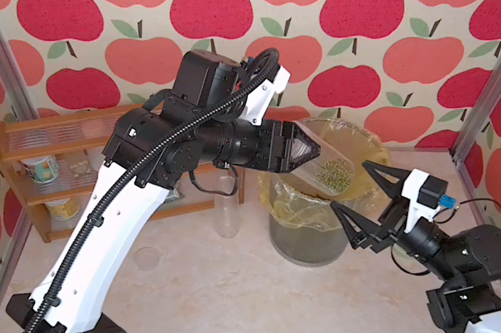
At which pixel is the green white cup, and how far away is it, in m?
(46, 169), 0.929 m
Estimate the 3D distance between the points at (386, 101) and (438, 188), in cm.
66.6
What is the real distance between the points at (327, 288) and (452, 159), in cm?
58.3
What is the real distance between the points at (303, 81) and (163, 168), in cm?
76.1
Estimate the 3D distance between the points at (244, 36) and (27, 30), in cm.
49.8
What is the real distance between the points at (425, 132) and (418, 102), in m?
0.11
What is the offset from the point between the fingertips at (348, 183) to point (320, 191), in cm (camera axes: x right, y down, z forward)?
-4.1, 1.2, 0.5
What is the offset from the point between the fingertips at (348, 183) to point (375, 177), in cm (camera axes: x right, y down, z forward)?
4.9, -1.0, 2.5
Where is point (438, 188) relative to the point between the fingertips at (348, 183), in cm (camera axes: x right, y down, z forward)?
8.3, 0.8, -11.1
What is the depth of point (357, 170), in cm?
66.3
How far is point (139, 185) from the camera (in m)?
0.44
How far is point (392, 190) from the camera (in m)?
0.68
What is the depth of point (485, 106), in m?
1.13
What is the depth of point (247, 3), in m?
0.96
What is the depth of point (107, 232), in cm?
44.2
